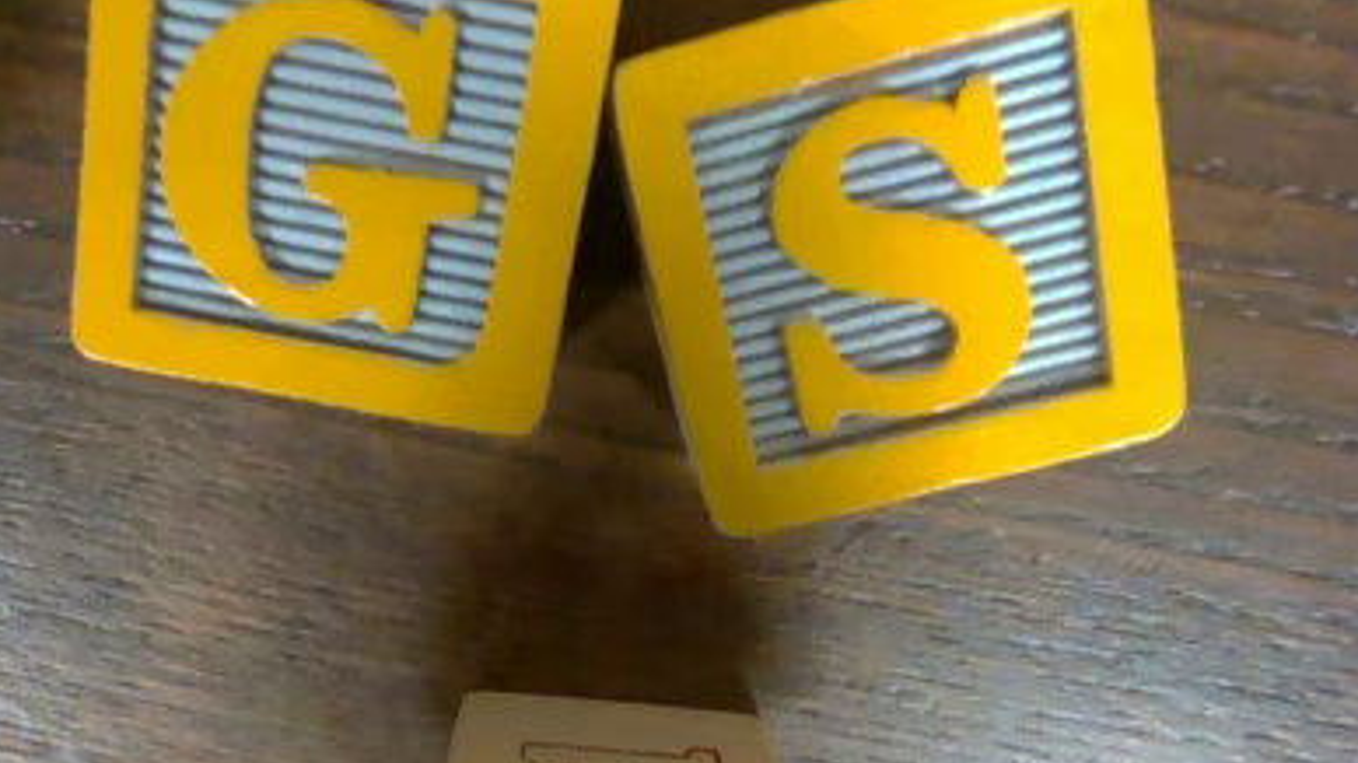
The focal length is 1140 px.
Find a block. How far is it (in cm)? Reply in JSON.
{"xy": [901, 187], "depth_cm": 6.6}
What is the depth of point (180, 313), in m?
0.072
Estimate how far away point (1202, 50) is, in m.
0.092
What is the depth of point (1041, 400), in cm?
7.0
